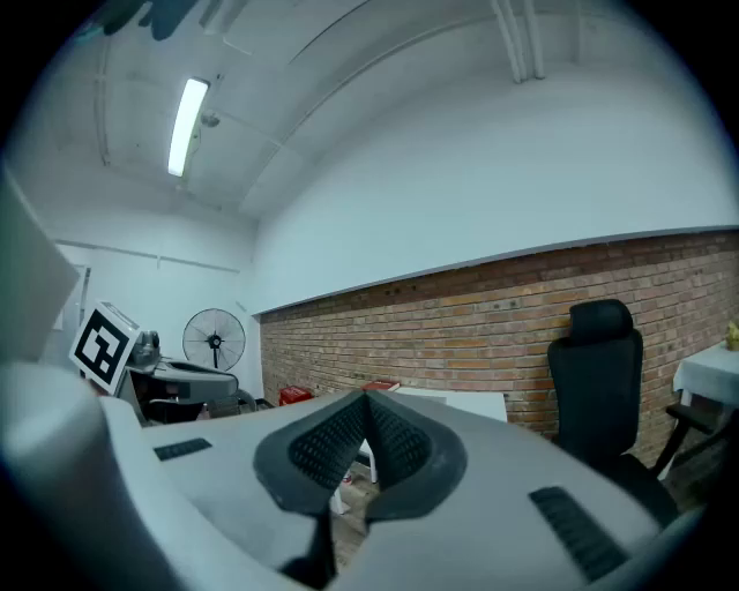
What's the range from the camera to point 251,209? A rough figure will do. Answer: 234 centimeters
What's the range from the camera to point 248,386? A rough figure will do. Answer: 206 centimeters
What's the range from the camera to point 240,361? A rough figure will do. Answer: 209 centimeters
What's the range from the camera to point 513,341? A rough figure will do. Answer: 69 centimeters
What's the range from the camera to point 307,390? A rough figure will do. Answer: 152 centimeters
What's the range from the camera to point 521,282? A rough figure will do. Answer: 69 centimeters
